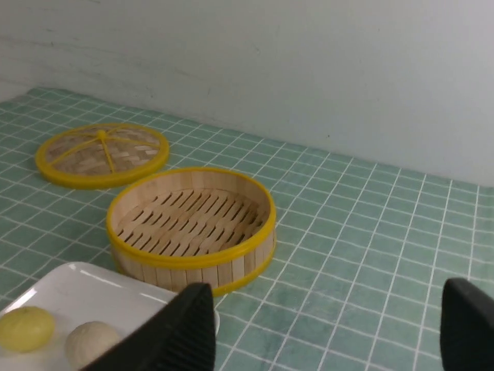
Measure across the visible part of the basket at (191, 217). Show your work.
Real size: about 21.9 cm
Edge pixels: (106, 222), (275, 237)
Apparent size = sqrt((275 - 106)^2 + (237 - 222)^2) = 170 px
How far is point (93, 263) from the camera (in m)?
0.629
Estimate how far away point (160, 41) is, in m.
0.940
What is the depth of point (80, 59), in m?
1.055
